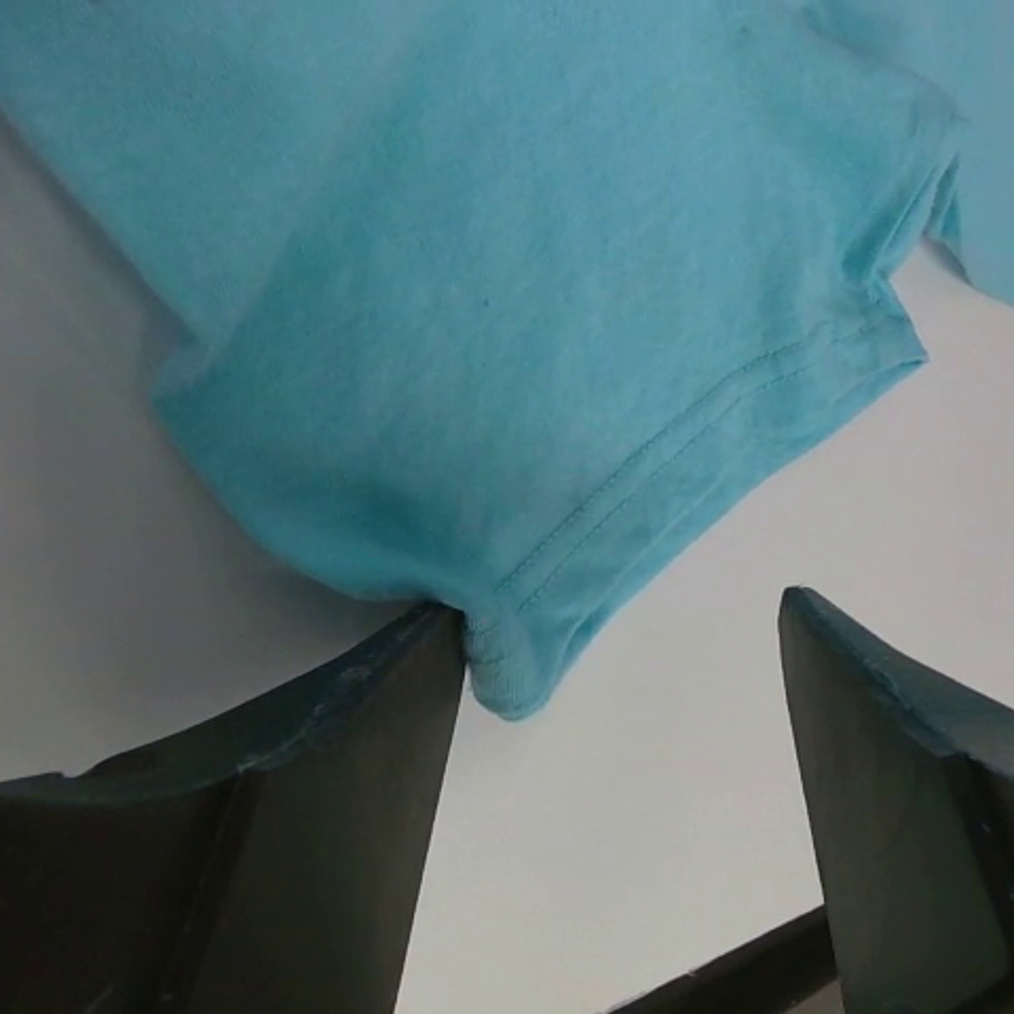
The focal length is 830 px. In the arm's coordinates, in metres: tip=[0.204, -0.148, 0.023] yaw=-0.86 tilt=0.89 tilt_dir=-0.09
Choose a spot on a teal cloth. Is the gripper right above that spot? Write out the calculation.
Teal cloth: pixel (520, 273)
Where the gripper would land: (549, 581)
Gap right in the image: about -0.004 m
Gap up in the image: about 0.059 m
Image right, in the arm's axes = (cos(yaw), sin(yaw)) = (cos(-0.86), sin(-0.86)) = (0.652, -0.758)
Image up, in the arm's axes = (-sin(yaw), cos(yaw)) = (0.758, 0.652)
Move = gap right * image right + gap up * image up = -0.004 * (0.652, -0.758) + 0.059 * (0.758, 0.652) = (0.042, 0.042) m
Target = tip + move = (0.204, -0.148) + (0.042, 0.042) = (0.246, -0.106) m
Length of the move = sqrt(0.042^2 + 0.042^2) = 0.059 m
Lined up (within 0.02 m)? 0.059 >= 0.02, so no
